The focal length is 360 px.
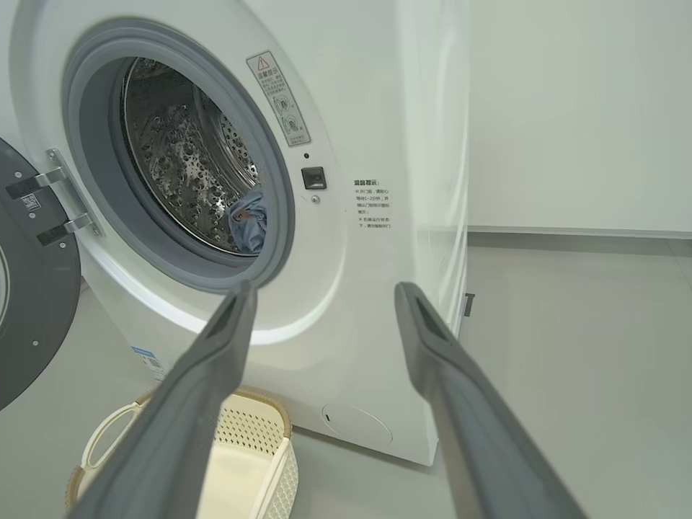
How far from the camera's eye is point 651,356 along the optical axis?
650 millimetres

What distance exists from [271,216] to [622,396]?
624mm

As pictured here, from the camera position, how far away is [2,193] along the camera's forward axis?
38.0 centimetres

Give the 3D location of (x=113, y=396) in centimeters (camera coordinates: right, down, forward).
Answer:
(-51.3, 30.2, 72.7)

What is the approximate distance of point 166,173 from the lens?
1.874 feet

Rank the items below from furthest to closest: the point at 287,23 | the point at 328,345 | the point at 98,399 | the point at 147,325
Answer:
the point at 98,399
the point at 147,325
the point at 328,345
the point at 287,23

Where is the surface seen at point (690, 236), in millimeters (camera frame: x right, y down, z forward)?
(730, -50, 799)

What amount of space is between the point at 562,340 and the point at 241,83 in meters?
0.709

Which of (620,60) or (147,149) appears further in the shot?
(620,60)

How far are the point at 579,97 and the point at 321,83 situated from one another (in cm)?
67.7

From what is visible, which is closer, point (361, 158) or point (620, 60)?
point (361, 158)

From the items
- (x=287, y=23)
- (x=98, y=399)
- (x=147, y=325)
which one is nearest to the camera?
(x=287, y=23)

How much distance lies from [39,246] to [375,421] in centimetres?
50.7

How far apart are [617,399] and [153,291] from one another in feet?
2.458

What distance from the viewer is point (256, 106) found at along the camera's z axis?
303 millimetres

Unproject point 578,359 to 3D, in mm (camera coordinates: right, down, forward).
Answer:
(408, 177, 665)

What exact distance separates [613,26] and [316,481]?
2.990 feet

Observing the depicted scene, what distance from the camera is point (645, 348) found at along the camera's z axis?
2.176 feet

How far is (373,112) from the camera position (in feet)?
0.846

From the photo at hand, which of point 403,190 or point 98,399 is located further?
point 98,399

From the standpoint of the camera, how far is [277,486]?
0.425 metres

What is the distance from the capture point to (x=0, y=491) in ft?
1.869

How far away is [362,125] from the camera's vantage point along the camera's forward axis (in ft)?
0.869
